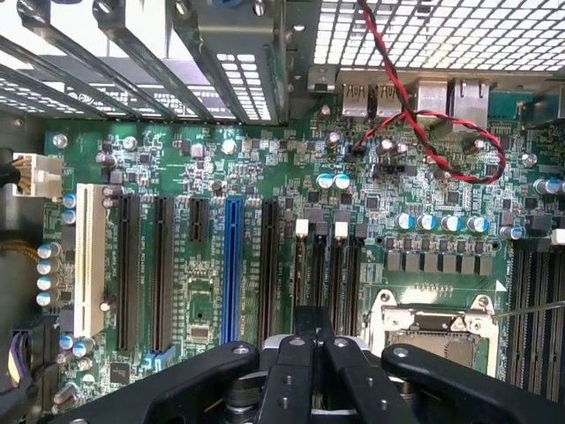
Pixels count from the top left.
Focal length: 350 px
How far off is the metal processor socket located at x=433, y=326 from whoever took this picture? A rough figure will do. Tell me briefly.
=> Looking through the camera, the metal processor socket located at x=433, y=326 is about 8 in away.
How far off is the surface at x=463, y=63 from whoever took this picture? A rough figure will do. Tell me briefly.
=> Looking through the camera, the surface at x=463, y=63 is about 6 in away.
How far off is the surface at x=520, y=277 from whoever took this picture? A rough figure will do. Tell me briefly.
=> Looking through the camera, the surface at x=520, y=277 is about 8 in away.
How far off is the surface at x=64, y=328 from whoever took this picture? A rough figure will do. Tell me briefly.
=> Looking through the camera, the surface at x=64, y=328 is about 8 in away.
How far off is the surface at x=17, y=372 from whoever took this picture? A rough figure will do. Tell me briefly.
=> Looking through the camera, the surface at x=17, y=372 is about 7 in away.
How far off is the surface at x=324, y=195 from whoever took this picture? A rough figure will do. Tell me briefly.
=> Looking through the camera, the surface at x=324, y=195 is about 8 in away.
